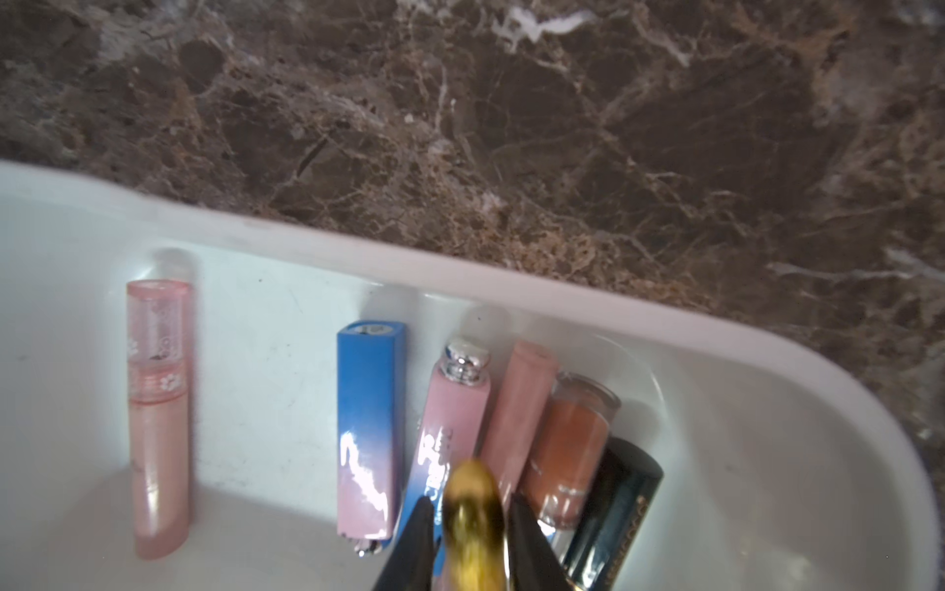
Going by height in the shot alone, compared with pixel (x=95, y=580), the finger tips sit higher.
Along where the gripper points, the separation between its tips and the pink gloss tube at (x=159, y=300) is 4.2 centimeters.
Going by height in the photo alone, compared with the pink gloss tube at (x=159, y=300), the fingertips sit lower.
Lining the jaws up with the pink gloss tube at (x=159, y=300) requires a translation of 11.2 centimeters left and 3.4 centimeters up.
